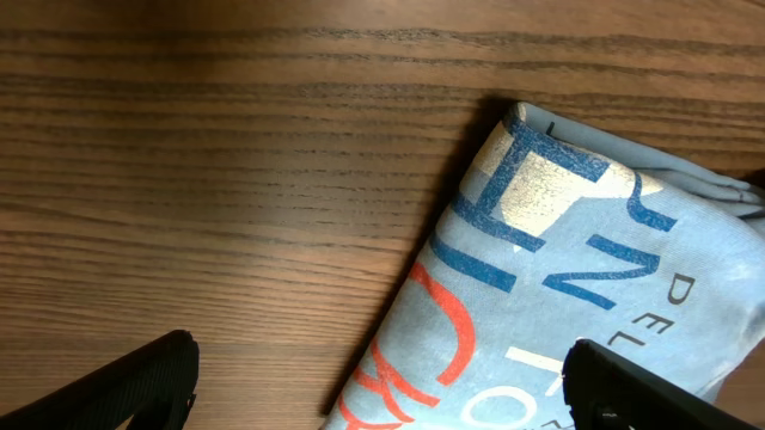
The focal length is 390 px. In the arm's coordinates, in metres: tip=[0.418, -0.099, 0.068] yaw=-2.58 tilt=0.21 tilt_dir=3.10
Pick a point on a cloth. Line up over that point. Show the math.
Cloth: at (595, 244)
Where the gripper would land: (350, 200)
Error right in the picture ≈ 0.087 m
Error up in the picture ≈ -0.005 m
Picture right, in the arm's axes = (cos(yaw), sin(yaw)) = (cos(-2.58), sin(-2.58)) = (-0.846, -0.533)
Picture up, in the arm's axes = (-sin(yaw), cos(yaw)) = (0.533, -0.846)
Move = error right × picture right + error up × picture up = 0.087 × (-0.846, -0.533) + (-0.005) × (0.533, -0.846) = (-0.076, -0.042) m
New position = tip + move = (0.418, -0.099) + (-0.076, -0.042) = (0.342, -0.141) m
Distance to move = √((-0.076)² + (-0.042)²) = 0.087 m
Lined up to begin with (within 0.02 m)? 0.087 ≥ 0.02, so no
